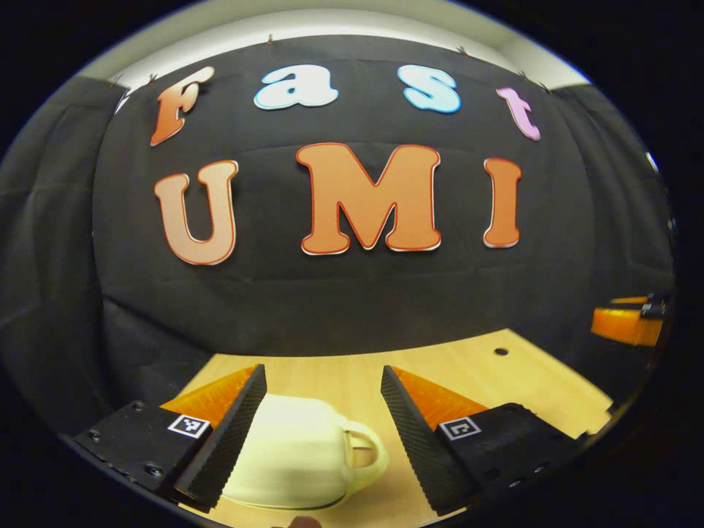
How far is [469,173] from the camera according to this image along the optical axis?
508mm

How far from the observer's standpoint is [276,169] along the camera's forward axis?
47.6 centimetres

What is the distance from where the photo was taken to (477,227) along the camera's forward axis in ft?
1.857

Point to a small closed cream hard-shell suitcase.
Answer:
(290, 455)

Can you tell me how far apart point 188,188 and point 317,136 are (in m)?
0.359

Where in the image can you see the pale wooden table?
(518, 382)

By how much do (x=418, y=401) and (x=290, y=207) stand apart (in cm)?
51.3

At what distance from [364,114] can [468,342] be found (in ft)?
2.449

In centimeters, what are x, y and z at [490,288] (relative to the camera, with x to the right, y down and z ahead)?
(42.3, 8.0, 61.9)

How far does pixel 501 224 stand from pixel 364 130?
43.8cm

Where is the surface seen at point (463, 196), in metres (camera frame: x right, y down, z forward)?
(0.292, -0.198, 0.539)

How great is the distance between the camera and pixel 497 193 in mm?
508

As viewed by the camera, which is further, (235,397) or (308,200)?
(308,200)

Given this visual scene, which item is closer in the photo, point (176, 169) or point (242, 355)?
point (176, 169)

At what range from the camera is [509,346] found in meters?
0.510

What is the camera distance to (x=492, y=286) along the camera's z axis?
0.615 m

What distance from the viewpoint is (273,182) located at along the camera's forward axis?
19.27 inches

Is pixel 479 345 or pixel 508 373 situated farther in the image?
pixel 479 345

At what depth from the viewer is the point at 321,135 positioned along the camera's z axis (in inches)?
17.70
